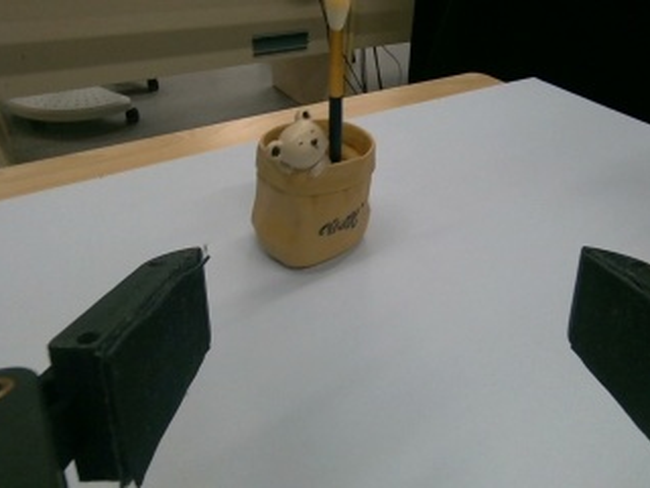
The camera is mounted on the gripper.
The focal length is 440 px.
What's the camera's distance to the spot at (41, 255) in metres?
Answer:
Approximately 0.303 meters.
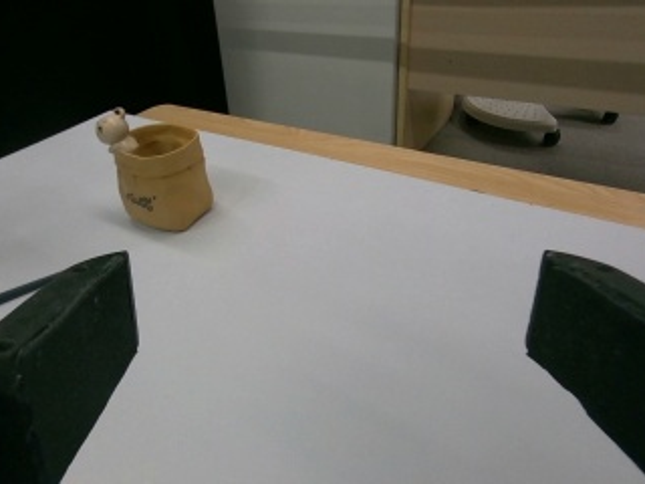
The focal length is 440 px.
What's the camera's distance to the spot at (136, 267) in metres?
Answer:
Approximately 0.351 meters.
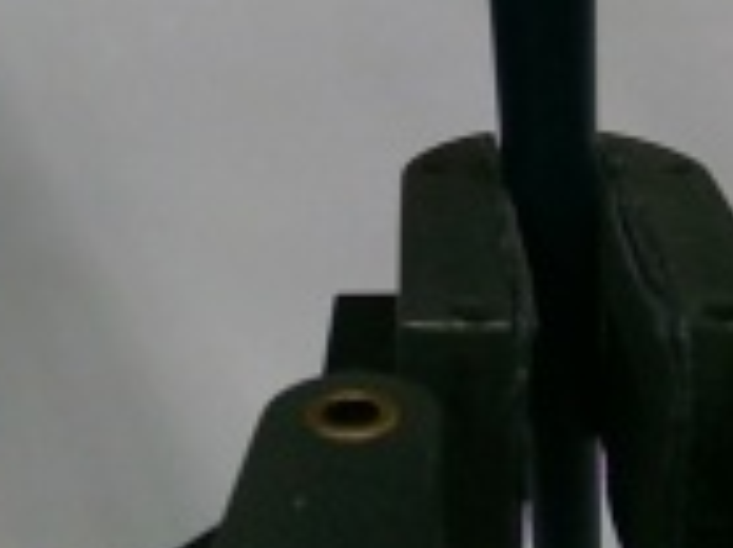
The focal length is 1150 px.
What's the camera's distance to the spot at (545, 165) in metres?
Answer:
Approximately 0.083 meters.
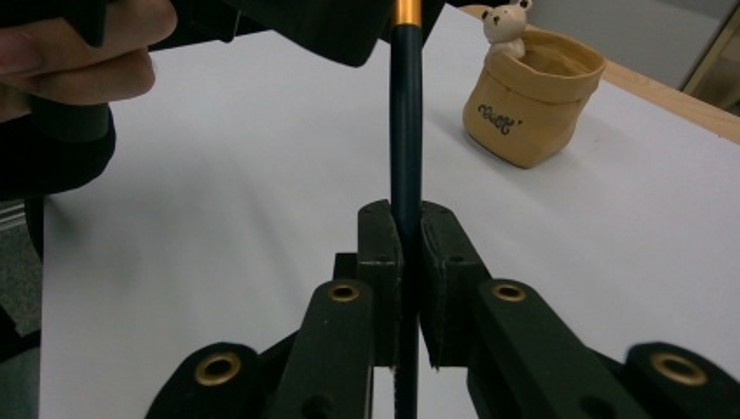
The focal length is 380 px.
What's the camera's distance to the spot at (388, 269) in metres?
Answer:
Approximately 0.074 meters.
